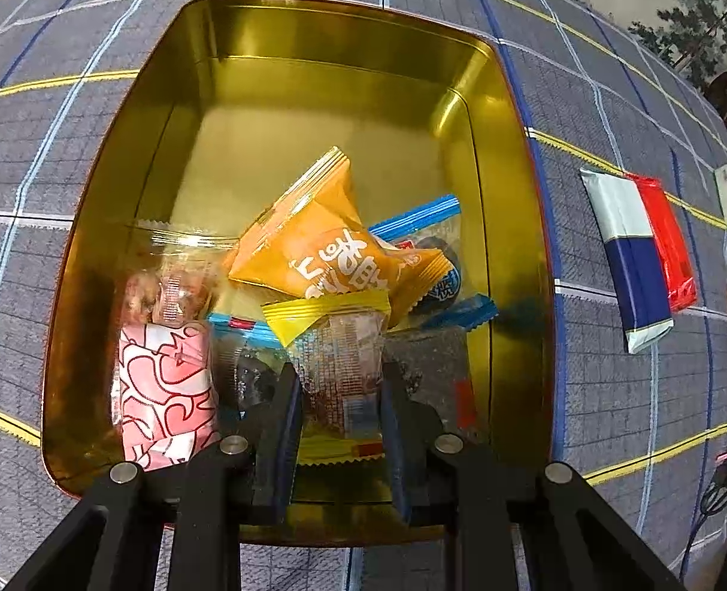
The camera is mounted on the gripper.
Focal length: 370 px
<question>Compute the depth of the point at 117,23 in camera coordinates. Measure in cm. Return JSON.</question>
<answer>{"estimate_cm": 17.9}</answer>
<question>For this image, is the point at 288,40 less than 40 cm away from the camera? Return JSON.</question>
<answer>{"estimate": true}</answer>
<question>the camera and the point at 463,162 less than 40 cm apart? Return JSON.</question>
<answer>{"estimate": true}</answer>
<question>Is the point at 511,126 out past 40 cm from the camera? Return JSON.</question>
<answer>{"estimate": false}</answer>
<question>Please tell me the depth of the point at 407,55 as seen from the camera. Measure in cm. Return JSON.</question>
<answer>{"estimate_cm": 18.4}</answer>
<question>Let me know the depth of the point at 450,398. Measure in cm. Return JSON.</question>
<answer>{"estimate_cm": 13.0}</answer>
